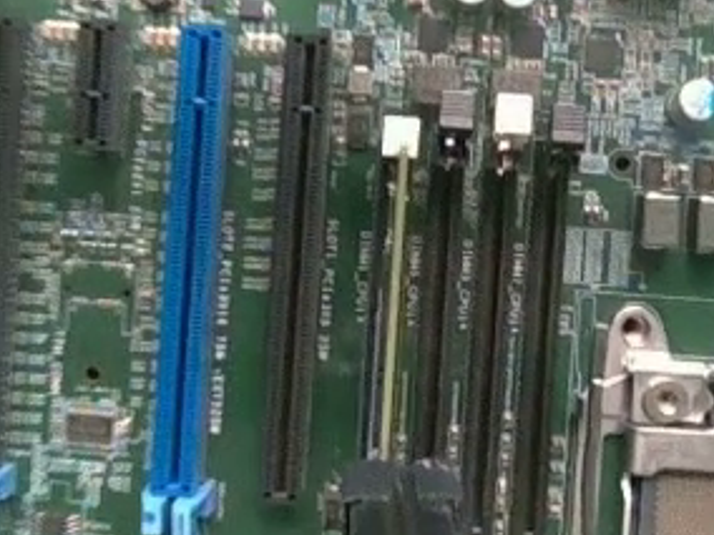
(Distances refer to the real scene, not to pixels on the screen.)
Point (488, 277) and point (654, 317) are 34 mm apart.
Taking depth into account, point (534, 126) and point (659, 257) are 37 mm apart.
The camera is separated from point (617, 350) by 197 mm.
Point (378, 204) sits 195 mm from the camera.
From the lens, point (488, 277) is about 196 mm away.
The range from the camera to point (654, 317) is 197 mm.
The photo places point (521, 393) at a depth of 197 mm.
